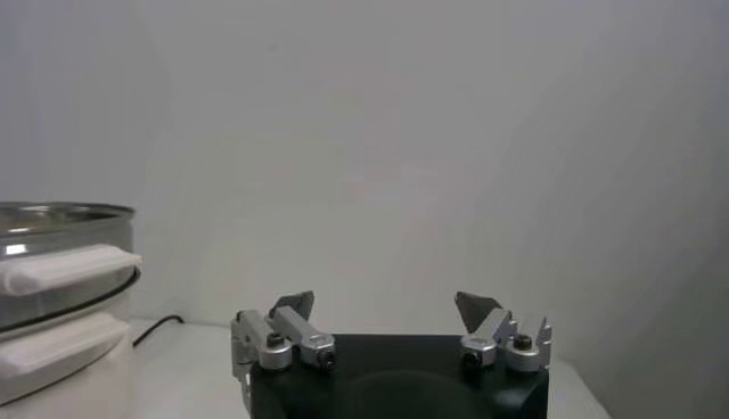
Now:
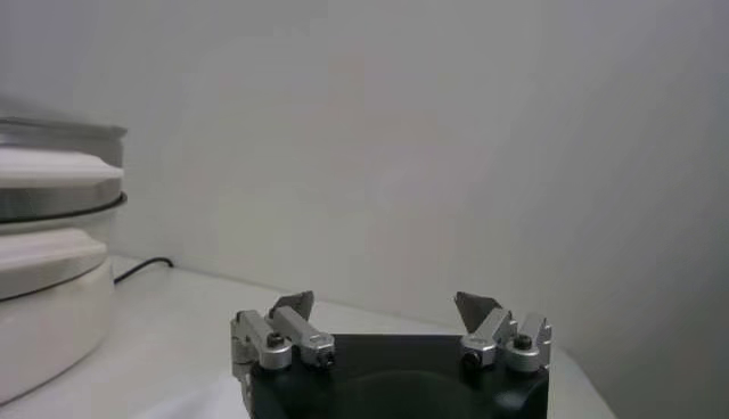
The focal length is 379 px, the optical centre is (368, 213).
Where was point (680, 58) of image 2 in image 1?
[624, 81]
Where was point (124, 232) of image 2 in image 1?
[134, 295]
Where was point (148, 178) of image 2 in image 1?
[152, 241]
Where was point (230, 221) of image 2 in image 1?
[234, 273]
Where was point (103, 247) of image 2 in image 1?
[127, 326]
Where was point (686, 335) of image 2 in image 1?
[671, 330]
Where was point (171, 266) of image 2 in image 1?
[182, 323]
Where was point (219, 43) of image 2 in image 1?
[206, 110]
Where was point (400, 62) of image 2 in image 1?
[375, 110]
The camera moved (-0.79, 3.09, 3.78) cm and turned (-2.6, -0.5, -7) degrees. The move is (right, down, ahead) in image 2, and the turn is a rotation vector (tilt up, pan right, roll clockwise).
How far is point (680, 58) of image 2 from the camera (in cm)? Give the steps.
Match in image 1: (624, 81)
Lens distortion: small
Corrected for the turn = (624, 81) rotated by (2.6, 0.5, 7) degrees = (648, 94)
Disparity in y = 94 - 58 = 36 px
Pixels from centre = 94 - 213 = -119 px
Depth = (focal length * move down - pixels from centre * move ahead) / disparity = (379 * 3.09 - (-119) * 3.78) / 36 = (1171.11 - (-449.82)) / 36 = 1620.93 / 36 = 45.0 cm
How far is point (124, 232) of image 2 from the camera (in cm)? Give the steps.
Match in image 1: (134, 295)
Lens distortion: small
Corrected for the turn = (134, 295) rotated by (2.6, 0.5, 7) degrees = (133, 248)
Disparity in y = 248 - 232 = 16 px
Pixels from centre = 248 - 213 = 35 px
Depth = (focal length * move down - pixels from centre * move ahead) / disparity = (379 * 3.09 - 35 * 3.78) / 16 = (1171.11 - 132.3) / 16 = 1038.81 / 16 = 64.9 cm
